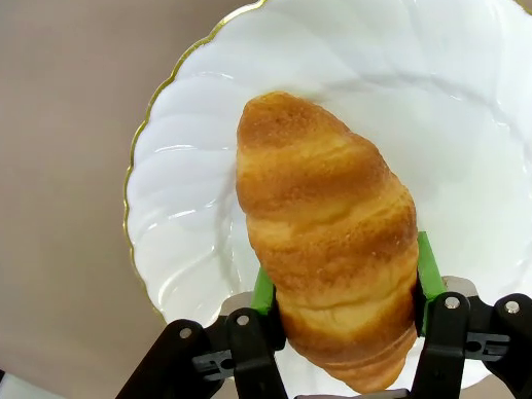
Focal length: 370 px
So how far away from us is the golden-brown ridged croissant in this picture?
about 109 millimeters

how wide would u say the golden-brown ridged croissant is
about 53 millimeters

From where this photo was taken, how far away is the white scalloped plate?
about 131 millimeters

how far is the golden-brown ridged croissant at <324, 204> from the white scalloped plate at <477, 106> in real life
about 70 millimeters

